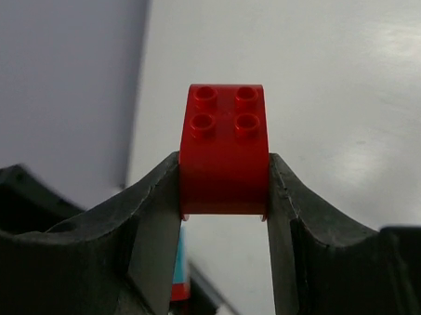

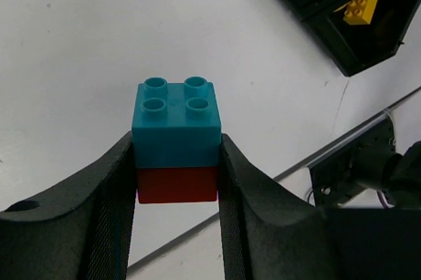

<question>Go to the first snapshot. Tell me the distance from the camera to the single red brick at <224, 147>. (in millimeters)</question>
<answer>133 mm</answer>
